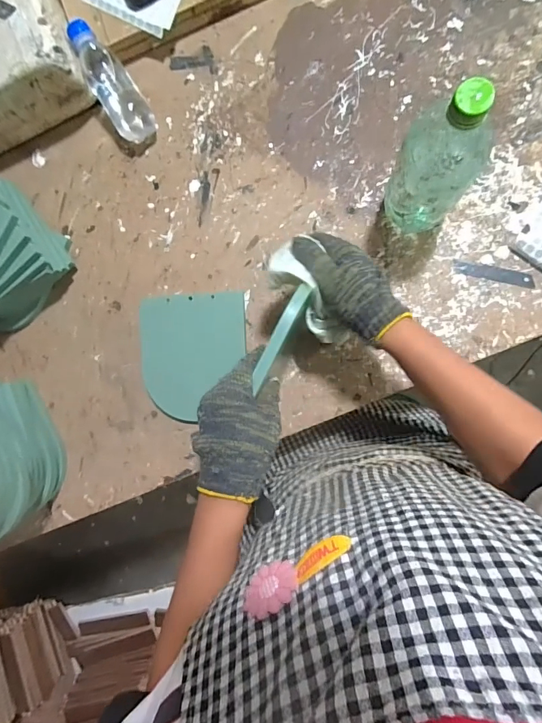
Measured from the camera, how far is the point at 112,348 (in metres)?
0.570

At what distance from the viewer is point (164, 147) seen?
55.4cm

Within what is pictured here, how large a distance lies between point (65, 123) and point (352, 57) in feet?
1.343

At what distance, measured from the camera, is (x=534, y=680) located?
149mm

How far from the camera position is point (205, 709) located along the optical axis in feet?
0.687

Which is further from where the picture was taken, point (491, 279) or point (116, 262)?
point (116, 262)

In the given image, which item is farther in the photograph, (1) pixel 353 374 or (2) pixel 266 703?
(1) pixel 353 374

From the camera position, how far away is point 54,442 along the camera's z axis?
55.9 cm

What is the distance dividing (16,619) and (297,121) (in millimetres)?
1719

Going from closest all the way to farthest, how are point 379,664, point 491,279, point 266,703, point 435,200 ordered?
1. point 379,664
2. point 266,703
3. point 435,200
4. point 491,279

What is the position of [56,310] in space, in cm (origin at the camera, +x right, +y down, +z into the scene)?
(-31.3, -7.4, 57.2)

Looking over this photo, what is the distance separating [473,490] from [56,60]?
64.9 centimetres

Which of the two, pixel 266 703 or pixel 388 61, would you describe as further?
pixel 388 61

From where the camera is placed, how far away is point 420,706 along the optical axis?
14.7cm

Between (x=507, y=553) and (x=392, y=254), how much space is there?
39.1 cm

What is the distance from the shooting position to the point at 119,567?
1.473 meters

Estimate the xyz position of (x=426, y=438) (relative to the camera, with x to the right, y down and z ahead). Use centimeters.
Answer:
(20.6, 10.2, 51.9)

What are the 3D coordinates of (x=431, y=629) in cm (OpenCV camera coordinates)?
(7.2, 12.1, 17.6)

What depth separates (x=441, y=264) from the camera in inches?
19.90

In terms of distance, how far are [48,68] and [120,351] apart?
0.359 m

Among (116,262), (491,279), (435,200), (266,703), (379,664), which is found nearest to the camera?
(379,664)

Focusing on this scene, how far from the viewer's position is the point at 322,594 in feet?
0.732

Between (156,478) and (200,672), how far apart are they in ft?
1.147
